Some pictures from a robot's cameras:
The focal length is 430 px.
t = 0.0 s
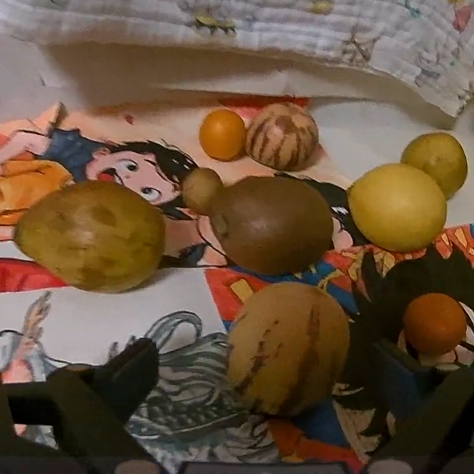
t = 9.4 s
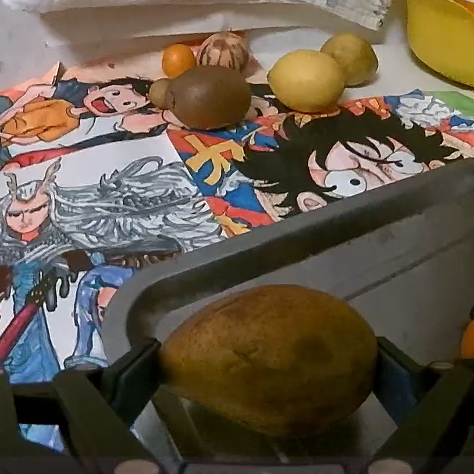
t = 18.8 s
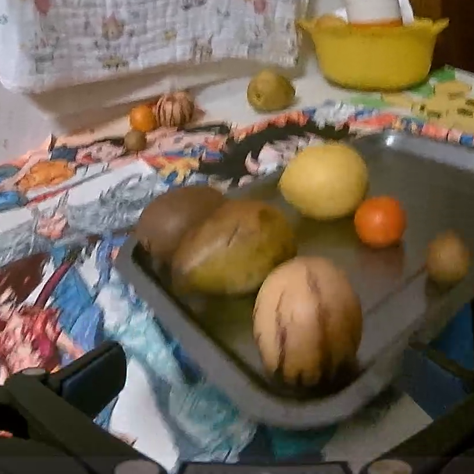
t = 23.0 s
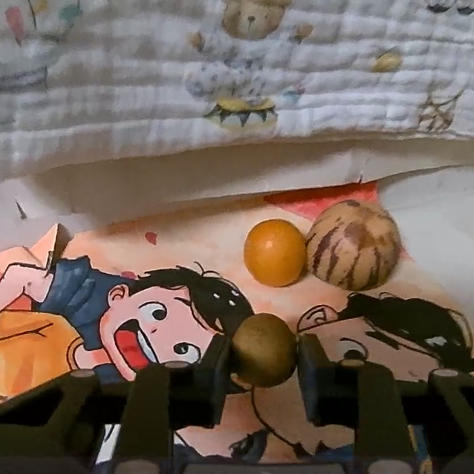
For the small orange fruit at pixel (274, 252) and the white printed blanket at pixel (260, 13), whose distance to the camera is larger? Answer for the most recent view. My answer is the small orange fruit.
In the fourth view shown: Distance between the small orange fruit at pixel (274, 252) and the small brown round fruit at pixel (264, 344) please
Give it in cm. About 7.3 cm, straight-line.
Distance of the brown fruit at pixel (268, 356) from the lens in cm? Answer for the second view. It's roughly 12.3 cm from the lens.
